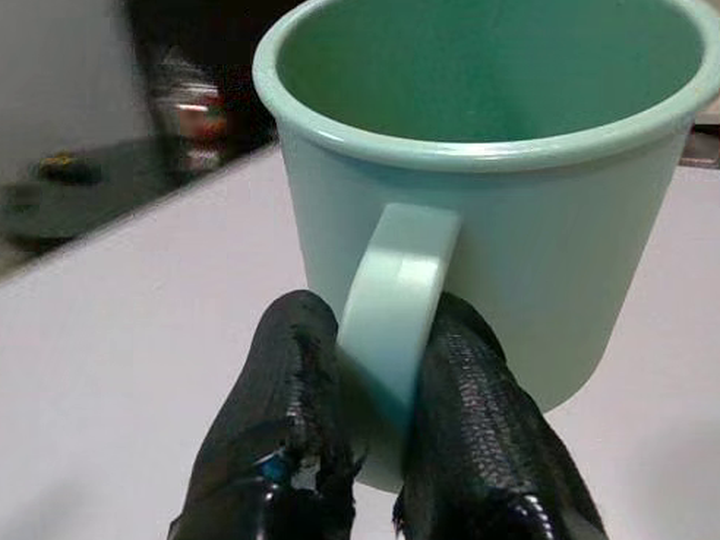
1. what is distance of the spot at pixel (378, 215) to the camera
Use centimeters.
9.3 centimeters
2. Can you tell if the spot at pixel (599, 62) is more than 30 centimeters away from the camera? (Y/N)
N
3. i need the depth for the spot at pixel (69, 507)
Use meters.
0.254 meters
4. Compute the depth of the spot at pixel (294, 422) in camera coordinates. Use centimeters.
6.2 centimeters
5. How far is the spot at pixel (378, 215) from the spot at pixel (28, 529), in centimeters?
24.2 centimeters
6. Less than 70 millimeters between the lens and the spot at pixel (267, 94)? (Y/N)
N
